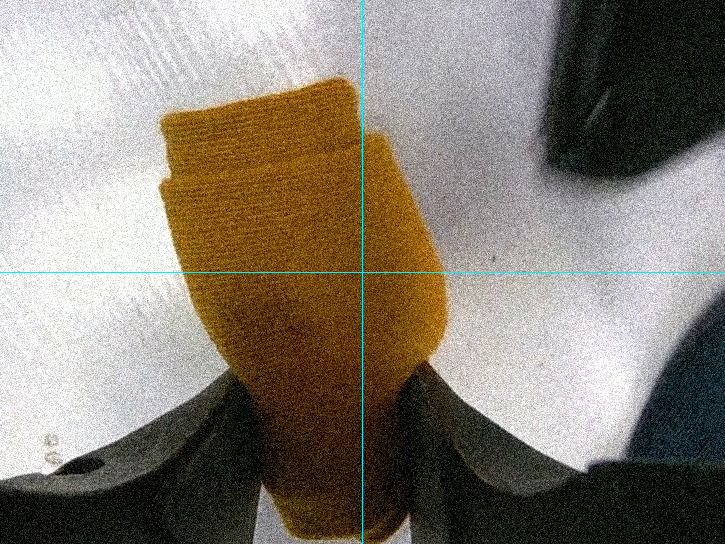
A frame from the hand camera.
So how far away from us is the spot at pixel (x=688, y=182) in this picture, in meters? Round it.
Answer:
0.16 metres
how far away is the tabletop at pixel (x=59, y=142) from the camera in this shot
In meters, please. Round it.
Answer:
0.14 metres
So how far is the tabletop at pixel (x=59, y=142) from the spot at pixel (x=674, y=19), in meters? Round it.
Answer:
0.14 metres
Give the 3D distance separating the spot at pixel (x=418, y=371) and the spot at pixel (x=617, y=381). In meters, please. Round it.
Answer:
0.08 metres
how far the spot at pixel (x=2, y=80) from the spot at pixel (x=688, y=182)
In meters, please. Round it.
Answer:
0.19 metres
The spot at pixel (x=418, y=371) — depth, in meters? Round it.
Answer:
0.12 metres
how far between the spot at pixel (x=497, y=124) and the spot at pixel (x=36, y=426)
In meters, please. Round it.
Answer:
0.15 metres
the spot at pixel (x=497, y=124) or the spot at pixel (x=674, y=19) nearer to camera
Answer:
the spot at pixel (x=674, y=19)
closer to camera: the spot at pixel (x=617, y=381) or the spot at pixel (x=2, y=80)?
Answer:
the spot at pixel (x=2, y=80)
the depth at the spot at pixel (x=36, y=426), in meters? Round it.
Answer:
0.15 metres
